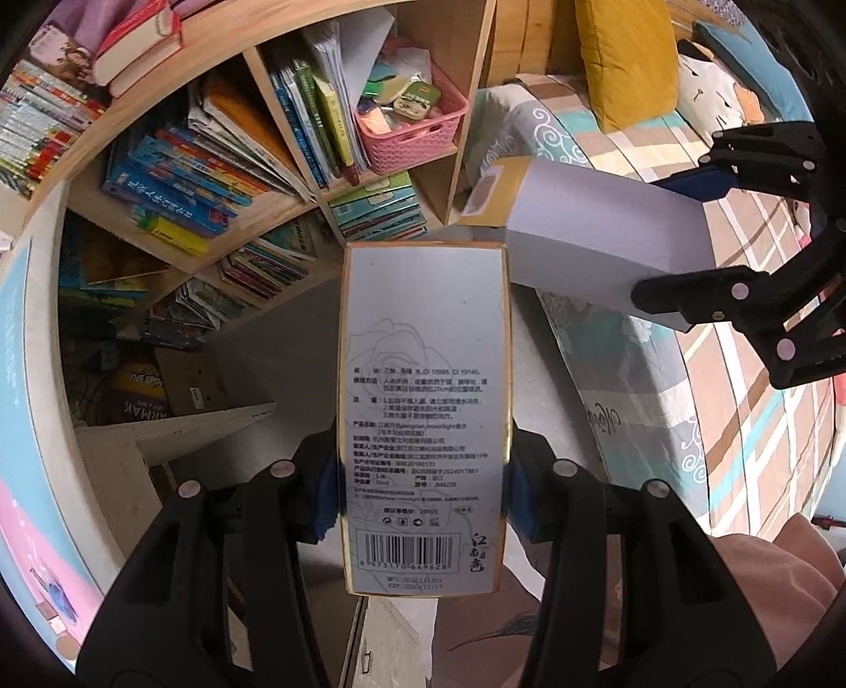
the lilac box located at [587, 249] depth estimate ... 110 millimeters
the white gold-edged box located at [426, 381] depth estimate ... 85 millimeters
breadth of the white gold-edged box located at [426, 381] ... 47 millimeters
